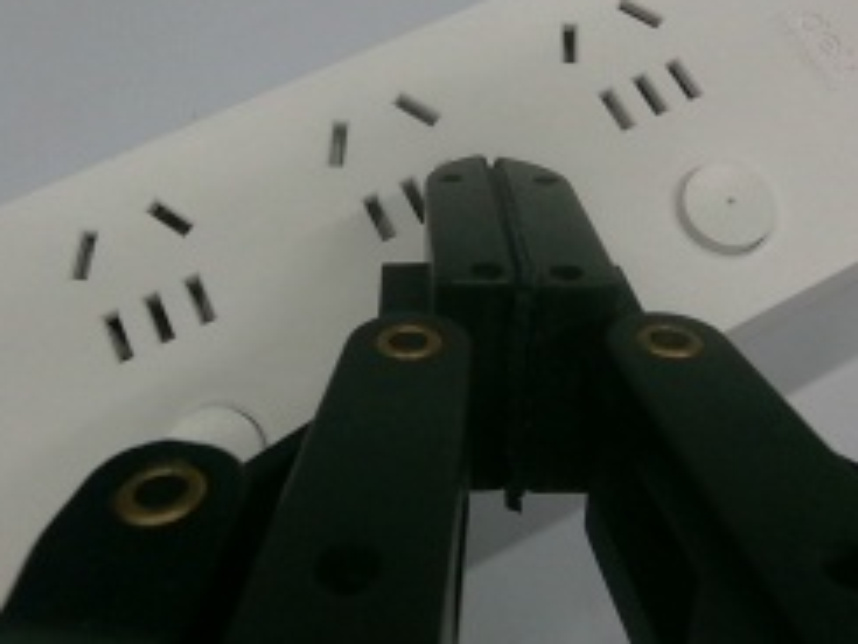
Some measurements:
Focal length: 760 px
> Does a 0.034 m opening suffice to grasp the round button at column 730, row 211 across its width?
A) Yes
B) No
A
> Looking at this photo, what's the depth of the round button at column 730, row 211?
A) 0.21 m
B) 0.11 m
B
